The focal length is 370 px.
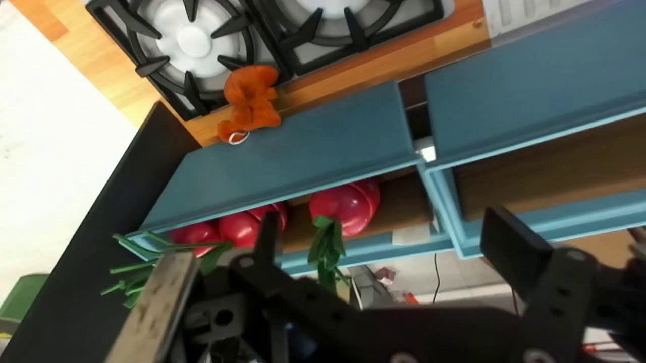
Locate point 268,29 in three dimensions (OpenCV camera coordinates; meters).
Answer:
(-0.047, -0.132, 0.322)

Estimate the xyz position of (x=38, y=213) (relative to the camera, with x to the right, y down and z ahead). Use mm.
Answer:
(-1232, 139, 1609)

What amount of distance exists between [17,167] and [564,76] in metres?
1.759

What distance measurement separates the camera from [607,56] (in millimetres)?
225

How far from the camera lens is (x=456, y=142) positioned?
0.750 feet

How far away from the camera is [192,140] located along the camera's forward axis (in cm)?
44.0

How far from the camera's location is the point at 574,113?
0.206 m

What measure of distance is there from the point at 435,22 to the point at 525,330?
28.5 centimetres

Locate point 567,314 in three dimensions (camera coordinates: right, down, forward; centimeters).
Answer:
(5.5, 3.0, 8.3)

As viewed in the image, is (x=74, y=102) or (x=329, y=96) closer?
(x=329, y=96)

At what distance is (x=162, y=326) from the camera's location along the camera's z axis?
0.281 feet

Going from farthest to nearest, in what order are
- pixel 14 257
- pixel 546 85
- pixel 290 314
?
1. pixel 14 257
2. pixel 546 85
3. pixel 290 314

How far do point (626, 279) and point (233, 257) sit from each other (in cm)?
11.8

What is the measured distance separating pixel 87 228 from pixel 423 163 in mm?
268

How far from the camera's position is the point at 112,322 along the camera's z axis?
0.976 ft

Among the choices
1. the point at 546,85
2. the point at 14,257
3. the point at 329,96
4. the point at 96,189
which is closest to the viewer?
the point at 546,85

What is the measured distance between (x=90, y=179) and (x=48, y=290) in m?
1.357

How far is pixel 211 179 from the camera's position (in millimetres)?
331

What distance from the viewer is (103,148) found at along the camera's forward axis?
4.262 ft

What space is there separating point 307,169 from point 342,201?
1.53 inches

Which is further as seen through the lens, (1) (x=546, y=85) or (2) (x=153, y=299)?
(1) (x=546, y=85)

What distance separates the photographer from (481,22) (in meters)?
0.318
